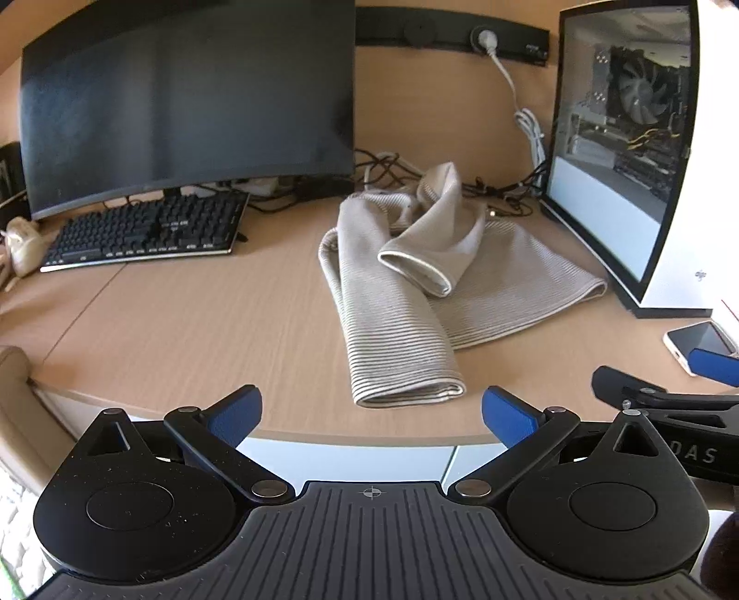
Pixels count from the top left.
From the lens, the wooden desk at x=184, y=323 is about 0.35 m away.
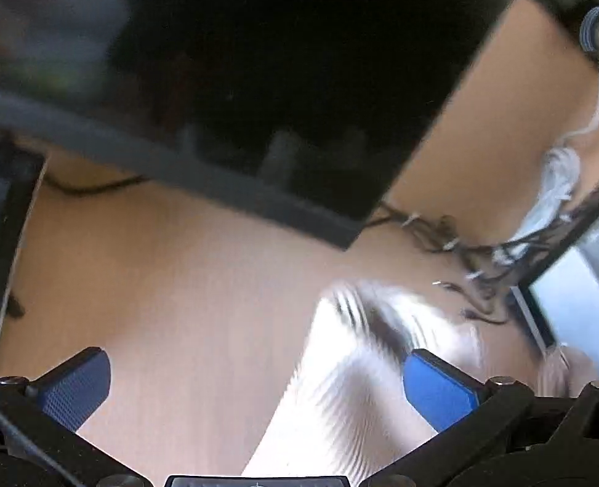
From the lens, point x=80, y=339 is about 0.23 m away.
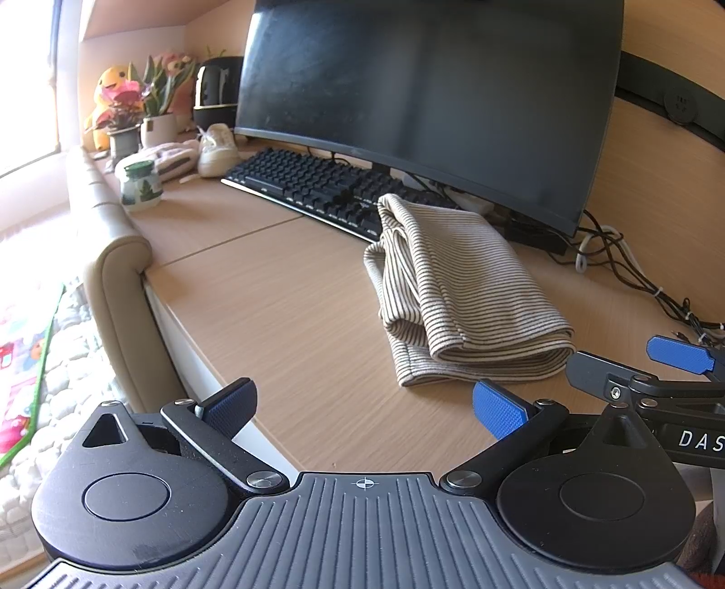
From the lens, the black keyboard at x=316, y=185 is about 0.52 m away.
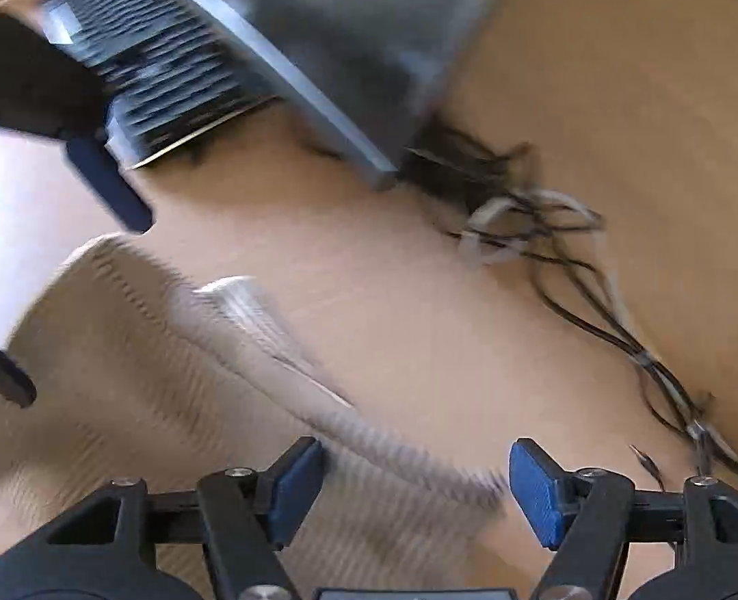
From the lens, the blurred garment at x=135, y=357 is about 0.15 m away.
